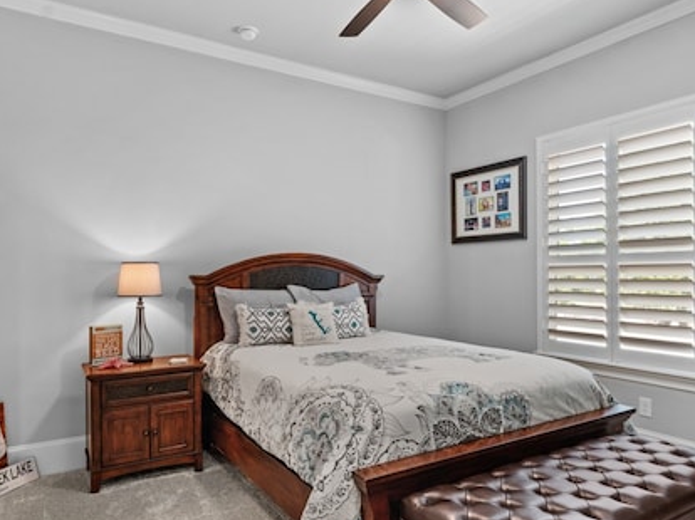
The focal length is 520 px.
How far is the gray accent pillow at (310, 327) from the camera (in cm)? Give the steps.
Endpoints: (290, 324), (336, 324)
Real size ≈ 30.9 cm
Size in pixels = 336 - 290 = 46 px
Distance = focal length · real size / size in pixels = 520 · 30.9 / 46 = 349.3 cm
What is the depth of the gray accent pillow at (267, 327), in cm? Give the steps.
Endpoints: (237, 324), (291, 324)
Real size ≈ 36.2 cm
Size in pixels = 291 - 237 = 54 px
Distance = focal length · real size / size in pixels = 520 · 36.2 / 54 = 348.6 cm
